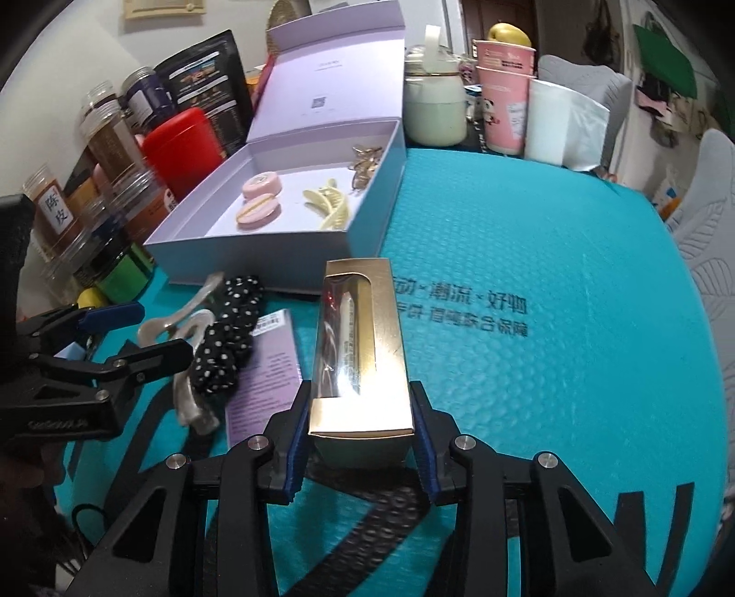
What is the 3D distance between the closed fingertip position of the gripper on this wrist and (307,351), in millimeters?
63

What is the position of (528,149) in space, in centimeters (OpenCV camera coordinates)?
(23.7, -23.2, 29.9)

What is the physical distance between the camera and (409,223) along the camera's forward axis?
24.0 centimetres

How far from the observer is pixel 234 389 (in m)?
0.150

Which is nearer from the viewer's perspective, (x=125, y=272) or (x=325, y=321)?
(x=325, y=321)

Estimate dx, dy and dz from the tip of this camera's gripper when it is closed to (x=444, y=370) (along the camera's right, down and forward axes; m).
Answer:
(0.046, -0.004, 0.025)

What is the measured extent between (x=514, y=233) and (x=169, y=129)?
1.322 ft

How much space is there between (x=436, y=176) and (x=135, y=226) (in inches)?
14.16

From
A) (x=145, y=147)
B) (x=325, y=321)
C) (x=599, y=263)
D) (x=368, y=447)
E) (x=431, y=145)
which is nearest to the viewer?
(x=368, y=447)

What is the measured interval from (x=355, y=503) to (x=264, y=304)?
0.155 m

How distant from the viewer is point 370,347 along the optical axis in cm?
11.1

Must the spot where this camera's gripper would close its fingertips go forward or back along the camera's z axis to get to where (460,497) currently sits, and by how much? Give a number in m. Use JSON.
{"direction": "back", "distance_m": 0.068}

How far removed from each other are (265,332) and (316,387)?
8.6 centimetres

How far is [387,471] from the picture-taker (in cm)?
12.6

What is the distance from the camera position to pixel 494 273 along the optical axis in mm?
190

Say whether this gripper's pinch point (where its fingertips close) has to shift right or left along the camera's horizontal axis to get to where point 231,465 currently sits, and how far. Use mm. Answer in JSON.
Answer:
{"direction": "left", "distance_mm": 37}

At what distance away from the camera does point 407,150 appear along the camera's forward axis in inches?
13.13

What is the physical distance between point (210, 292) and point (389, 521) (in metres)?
0.187

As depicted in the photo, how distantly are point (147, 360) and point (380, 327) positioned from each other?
11.8cm

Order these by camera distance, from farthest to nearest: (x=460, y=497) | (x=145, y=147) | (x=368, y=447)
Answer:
1. (x=145, y=147)
2. (x=368, y=447)
3. (x=460, y=497)

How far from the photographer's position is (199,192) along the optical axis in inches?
10.76

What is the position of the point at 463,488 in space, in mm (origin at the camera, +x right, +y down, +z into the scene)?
(27, 46, 60)

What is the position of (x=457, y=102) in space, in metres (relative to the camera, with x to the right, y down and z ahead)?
(0.133, -0.291, 0.294)

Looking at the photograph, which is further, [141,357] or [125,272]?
[125,272]

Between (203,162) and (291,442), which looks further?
(203,162)

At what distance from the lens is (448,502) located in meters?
0.062

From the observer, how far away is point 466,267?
0.650ft
